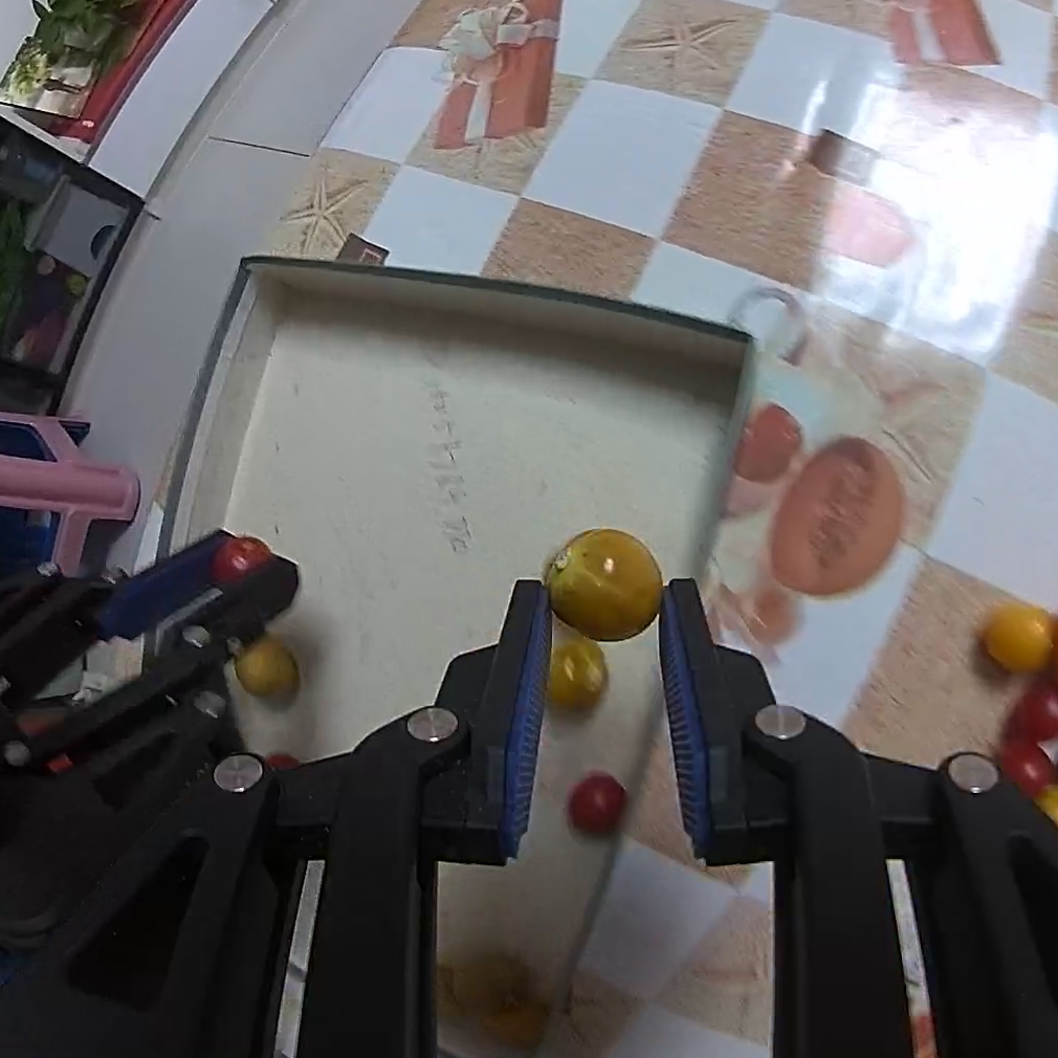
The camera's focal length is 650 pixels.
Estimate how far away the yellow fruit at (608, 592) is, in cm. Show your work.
Actual size: about 2.2 cm
Edge pixels: (579, 533), (631, 638)
Apparent size = sqrt((631 - 579)^2 + (638 - 533)^2) = 117 px
Distance = focal length * actual size / apparent size = 650 * 2.2 / 117 = 12.2 cm
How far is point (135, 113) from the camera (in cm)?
96.3
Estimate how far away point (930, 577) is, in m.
0.185
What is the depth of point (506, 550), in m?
0.217
